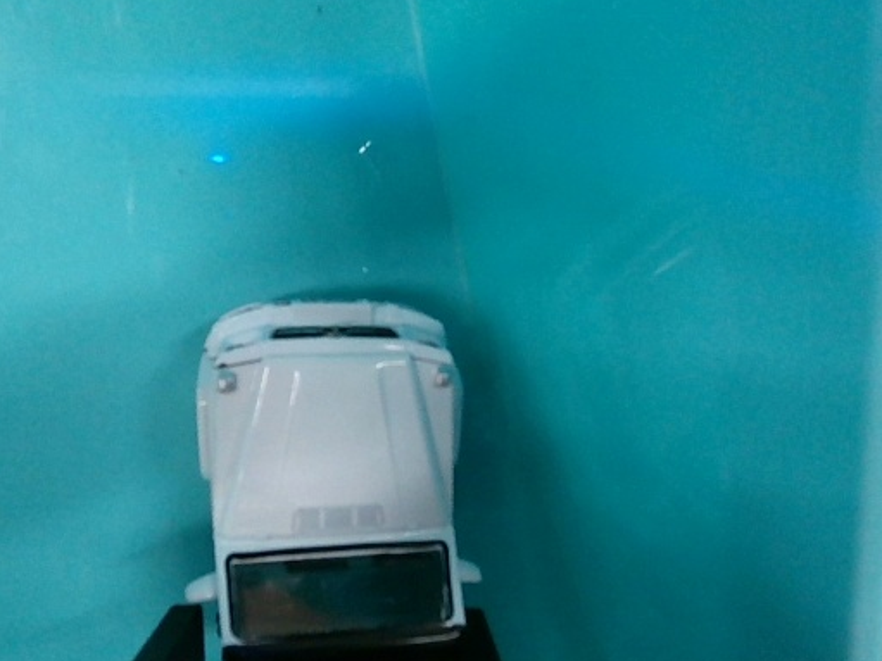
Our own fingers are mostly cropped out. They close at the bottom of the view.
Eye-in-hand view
how much distance between gripper fingers and the white jeep toy at 327,473
Give it in cm. Digits only.

6.0

